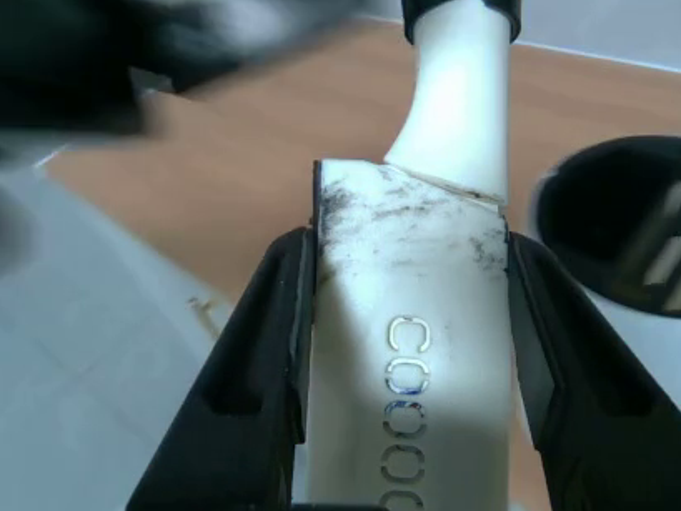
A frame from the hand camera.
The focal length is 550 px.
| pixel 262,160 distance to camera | 864 millimeters |
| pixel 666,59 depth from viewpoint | 698 millimeters |
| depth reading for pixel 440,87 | 143 millimeters |
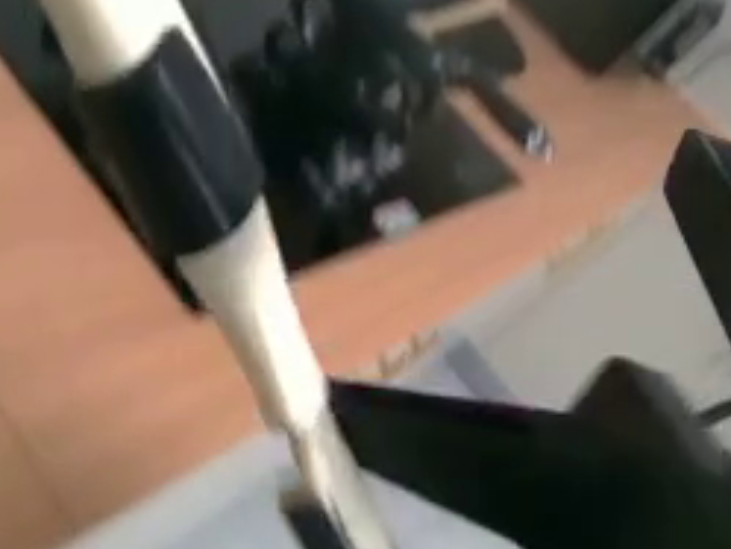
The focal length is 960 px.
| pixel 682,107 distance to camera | 1807 millimeters |
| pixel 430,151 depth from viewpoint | 1113 millimeters |
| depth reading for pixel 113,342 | 629 millimeters |
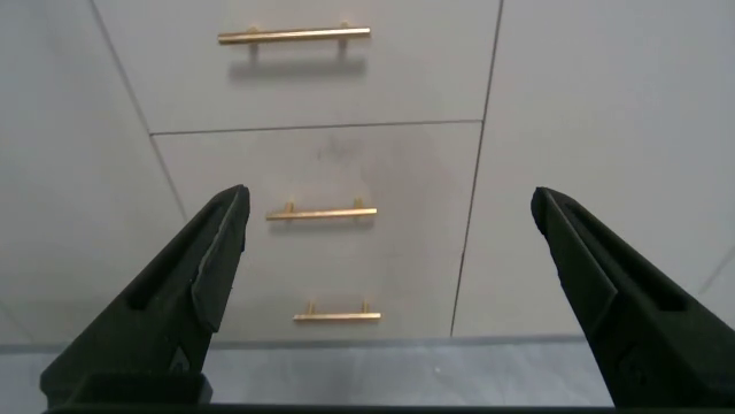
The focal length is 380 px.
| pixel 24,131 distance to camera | 454 millimeters |
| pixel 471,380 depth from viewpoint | 727 millimeters |
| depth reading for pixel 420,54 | 386 millimeters |
